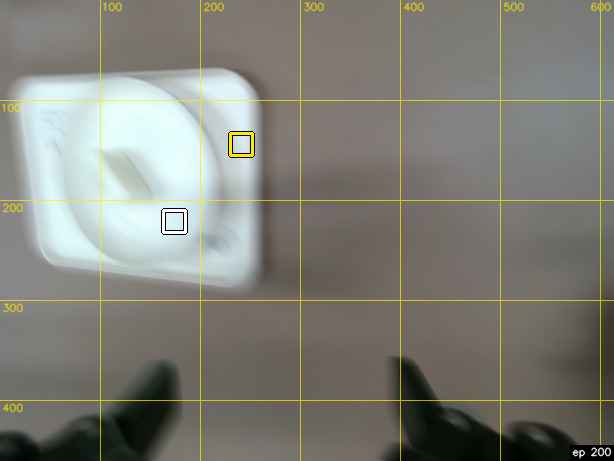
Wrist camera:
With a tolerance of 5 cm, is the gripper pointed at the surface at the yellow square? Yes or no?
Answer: No.
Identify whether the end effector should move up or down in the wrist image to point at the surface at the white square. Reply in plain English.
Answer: In image space, the end effector points at the surface at the white square after moving up.
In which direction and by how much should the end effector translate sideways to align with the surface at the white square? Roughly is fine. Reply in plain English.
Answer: The side offset from the fingertips to the surface at the white square works out to 13 cm left.
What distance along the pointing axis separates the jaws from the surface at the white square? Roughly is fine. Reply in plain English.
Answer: The approach depth from the fingertips to the surface at the white square is about 25 cm.
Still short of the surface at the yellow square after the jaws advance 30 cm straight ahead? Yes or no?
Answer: No.
